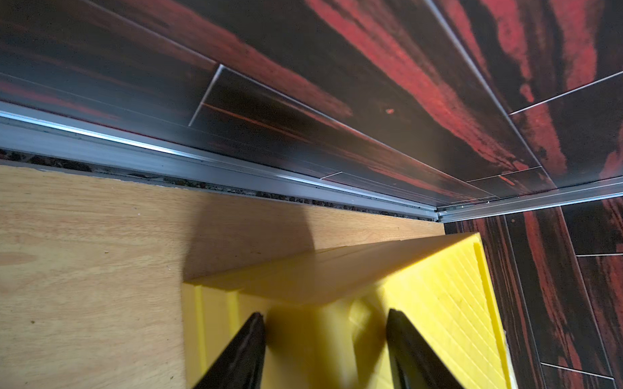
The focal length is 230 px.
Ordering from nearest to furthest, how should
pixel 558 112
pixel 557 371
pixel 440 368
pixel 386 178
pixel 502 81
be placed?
pixel 440 368
pixel 502 81
pixel 558 112
pixel 386 178
pixel 557 371

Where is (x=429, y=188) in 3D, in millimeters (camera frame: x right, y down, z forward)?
(249, -12, 463)

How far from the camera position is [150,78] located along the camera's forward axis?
0.159 metres

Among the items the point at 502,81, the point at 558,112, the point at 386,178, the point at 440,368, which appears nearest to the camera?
the point at 440,368

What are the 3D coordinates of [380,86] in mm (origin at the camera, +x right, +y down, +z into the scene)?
(51, -73, 162)

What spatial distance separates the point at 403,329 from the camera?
71mm

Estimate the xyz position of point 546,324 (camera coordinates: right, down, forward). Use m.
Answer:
(0.561, 0.292, 0.508)

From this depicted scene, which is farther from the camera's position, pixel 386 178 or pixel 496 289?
pixel 496 289

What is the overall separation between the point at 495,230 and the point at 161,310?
76.1cm

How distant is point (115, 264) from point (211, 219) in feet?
0.293

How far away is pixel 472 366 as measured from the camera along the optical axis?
126 millimetres

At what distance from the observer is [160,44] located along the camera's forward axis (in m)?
0.132

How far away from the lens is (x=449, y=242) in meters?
0.150

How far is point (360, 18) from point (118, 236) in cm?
25.9

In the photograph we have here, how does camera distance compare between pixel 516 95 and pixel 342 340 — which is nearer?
pixel 342 340

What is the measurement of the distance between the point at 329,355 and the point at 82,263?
241mm

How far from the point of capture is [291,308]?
76 mm

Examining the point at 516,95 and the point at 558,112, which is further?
the point at 558,112

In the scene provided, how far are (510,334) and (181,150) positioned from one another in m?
0.822

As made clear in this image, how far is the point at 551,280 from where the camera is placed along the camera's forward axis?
50.9 cm

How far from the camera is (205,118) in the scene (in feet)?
0.692

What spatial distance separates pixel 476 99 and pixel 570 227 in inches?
23.14

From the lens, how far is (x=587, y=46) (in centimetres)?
12.7
